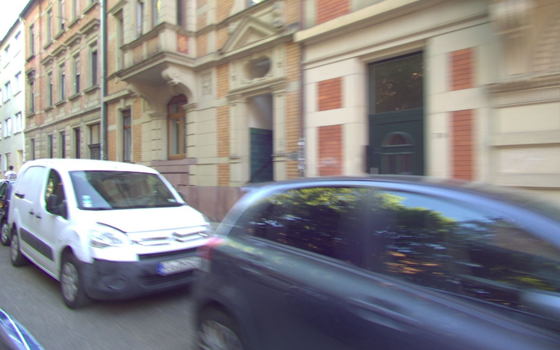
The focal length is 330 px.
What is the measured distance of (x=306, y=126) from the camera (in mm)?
7014

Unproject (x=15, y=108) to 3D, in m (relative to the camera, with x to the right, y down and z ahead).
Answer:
(-19.80, -4.82, 24.79)

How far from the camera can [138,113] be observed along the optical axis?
1222cm

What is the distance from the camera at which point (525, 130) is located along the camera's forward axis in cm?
448

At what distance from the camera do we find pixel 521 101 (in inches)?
177

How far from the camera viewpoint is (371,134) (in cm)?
634

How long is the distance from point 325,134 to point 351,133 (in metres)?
0.57

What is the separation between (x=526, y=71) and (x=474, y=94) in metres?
0.68

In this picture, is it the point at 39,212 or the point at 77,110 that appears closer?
the point at 39,212

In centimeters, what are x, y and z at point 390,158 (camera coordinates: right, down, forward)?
(202, -29, 608)

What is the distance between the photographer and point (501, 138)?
4631 millimetres

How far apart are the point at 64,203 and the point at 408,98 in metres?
9.81

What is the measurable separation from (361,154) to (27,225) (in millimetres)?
5593

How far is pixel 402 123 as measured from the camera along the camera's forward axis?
5.90 metres

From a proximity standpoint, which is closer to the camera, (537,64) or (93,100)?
(537,64)

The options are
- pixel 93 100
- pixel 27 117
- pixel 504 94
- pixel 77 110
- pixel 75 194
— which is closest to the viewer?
pixel 75 194

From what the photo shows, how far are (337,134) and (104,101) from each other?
37.3ft

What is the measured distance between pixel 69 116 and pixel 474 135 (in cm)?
1797

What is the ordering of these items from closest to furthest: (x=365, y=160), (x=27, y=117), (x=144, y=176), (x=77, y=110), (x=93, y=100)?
(x=144, y=176)
(x=365, y=160)
(x=93, y=100)
(x=77, y=110)
(x=27, y=117)

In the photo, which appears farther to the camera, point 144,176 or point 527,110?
point 144,176

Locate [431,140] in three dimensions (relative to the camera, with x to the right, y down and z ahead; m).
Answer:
(2.55, -0.56, 5.55)

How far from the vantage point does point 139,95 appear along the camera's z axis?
10.6 m

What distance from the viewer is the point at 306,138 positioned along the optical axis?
277 inches
